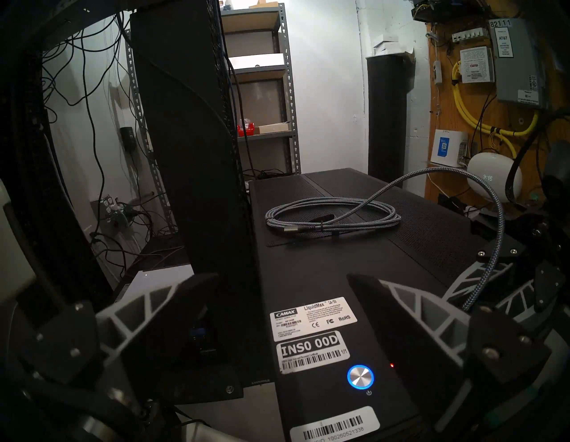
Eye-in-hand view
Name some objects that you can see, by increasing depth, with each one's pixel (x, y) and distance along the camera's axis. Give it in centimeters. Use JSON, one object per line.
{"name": "coiled gray braided cable", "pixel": [392, 218], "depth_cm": 31.3}
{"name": "white box", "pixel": [148, 281], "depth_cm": 76.2}
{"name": "yellow cable", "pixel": [485, 128], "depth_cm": 86.7}
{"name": "white box", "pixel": [445, 147], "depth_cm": 108.0}
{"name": "gray metal shelving unit", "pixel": [273, 19], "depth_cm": 115.3}
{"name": "white box", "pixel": [242, 62], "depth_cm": 117.4}
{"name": "white box", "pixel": [382, 38], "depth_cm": 124.2}
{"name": "white box", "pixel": [383, 46], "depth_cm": 125.5}
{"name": "red plastic object", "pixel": [249, 125], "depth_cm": 132.2}
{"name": "white box", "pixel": [279, 127], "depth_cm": 134.3}
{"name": "black power adapter", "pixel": [128, 136], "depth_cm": 136.6}

